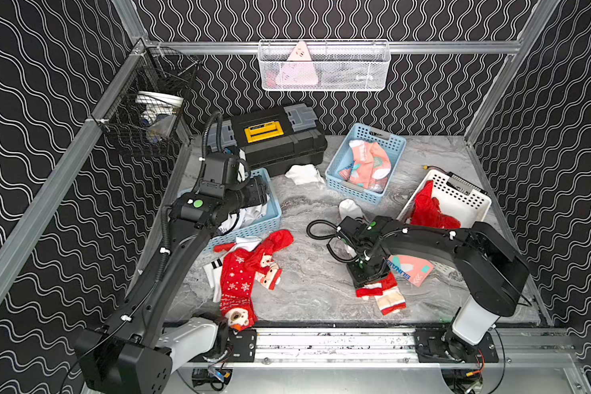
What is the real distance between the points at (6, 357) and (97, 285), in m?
0.23
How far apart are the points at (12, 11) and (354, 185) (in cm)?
88.9
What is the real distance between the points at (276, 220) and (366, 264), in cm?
31.4
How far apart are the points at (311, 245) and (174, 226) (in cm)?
51.8
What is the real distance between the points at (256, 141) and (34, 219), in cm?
56.9
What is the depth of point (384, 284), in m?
0.85
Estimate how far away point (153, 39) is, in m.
0.94
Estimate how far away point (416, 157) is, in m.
1.17
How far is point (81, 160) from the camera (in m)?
0.66
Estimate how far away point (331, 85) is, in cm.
92.2
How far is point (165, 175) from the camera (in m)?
1.11
